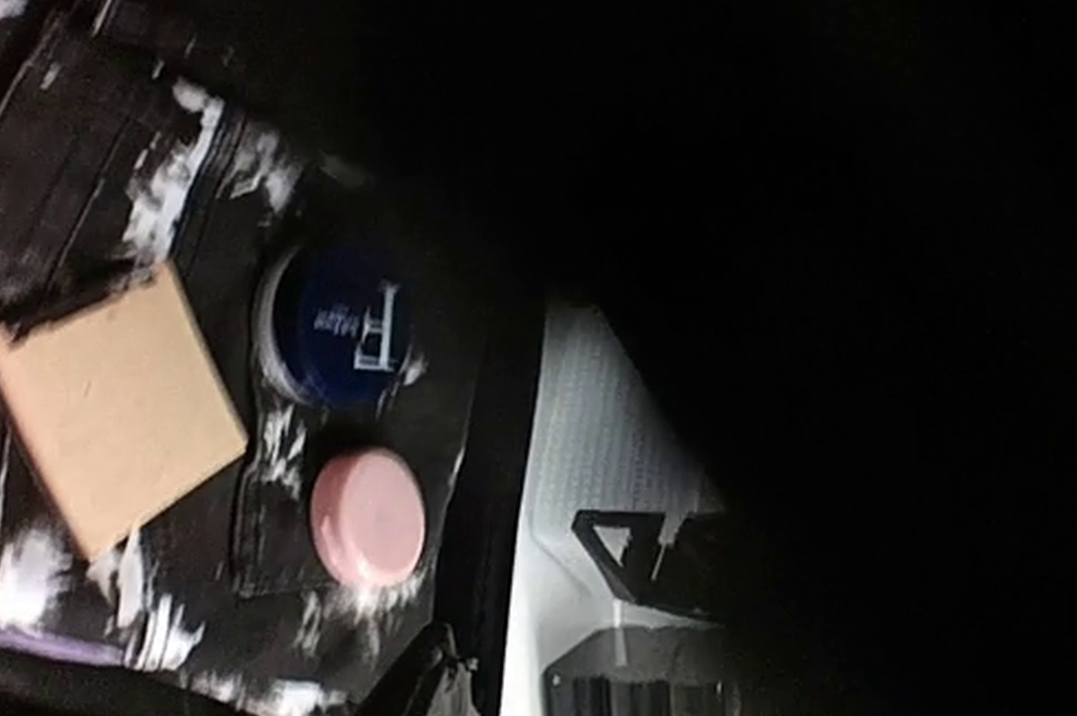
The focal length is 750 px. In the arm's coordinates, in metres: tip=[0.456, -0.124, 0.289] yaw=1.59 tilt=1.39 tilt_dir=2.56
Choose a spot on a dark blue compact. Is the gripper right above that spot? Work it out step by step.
Dark blue compact: pixel (335, 323)
Going straight down, the gripper lands at: (7, 572)
Gap right in the picture: about 0.088 m
Gap up in the picture: about 0.107 m
Picture right, in the arm's axes = (cos(yaw), sin(yaw)) = (cos(1.59), sin(1.59)) = (-0.019, 1.000)
Picture up, in the arm's axes = (-sin(yaw), cos(yaw)) = (-1.000, -0.019)
Move = gap right * picture right + gap up * picture up = 0.088 * (-0.019, 1.000) + 0.107 * (-1.000, -0.019) = (-0.109, 0.086) m
Target = tip + move = (0.456, -0.124) + (-0.109, 0.086) = (0.347, -0.038) m
Length of the move = sqrt((-0.109)^2 + 0.086^2) = 0.139 m
Lined up (within 0.02 m)? 0.139 >= 0.02, so no
